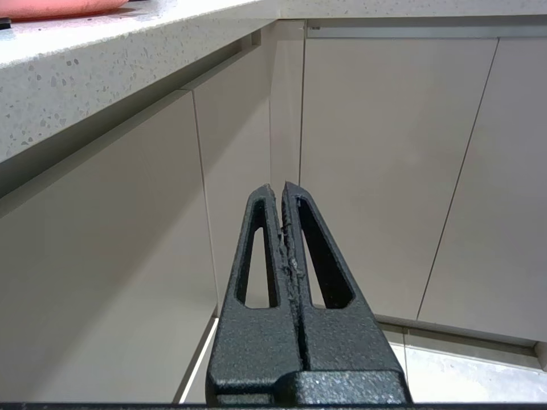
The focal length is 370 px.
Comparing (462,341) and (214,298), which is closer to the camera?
(214,298)

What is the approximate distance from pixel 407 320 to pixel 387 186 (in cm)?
44.8

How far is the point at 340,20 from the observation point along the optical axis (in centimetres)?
66.3

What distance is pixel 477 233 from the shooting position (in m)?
0.829

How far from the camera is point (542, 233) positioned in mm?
793

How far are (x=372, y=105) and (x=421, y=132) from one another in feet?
0.358

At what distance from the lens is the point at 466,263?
34.55 inches

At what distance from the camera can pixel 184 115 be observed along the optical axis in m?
0.386

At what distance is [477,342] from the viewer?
1052mm

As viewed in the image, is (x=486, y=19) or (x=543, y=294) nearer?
(x=486, y=19)

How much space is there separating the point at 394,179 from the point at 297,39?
349 millimetres

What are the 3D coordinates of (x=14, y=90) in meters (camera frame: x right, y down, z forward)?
(-0.116, -0.051, 0.156)

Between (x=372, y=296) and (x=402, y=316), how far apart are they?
0.102 m

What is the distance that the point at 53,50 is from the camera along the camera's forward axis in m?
0.176

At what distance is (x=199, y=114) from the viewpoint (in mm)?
424

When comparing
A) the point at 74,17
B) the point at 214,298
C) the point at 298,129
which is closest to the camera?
the point at 74,17

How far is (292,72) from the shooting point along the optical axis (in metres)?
0.731

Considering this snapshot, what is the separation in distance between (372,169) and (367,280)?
0.327 meters

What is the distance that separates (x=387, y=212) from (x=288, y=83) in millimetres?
361

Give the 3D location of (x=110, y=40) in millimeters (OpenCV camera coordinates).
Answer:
(-99, -100, 217)

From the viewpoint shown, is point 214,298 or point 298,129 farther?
point 298,129

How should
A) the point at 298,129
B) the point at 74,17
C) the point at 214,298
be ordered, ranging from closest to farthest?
the point at 74,17 < the point at 214,298 < the point at 298,129

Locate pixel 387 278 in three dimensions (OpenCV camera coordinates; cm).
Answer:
(28.7, 18.9, 96.2)
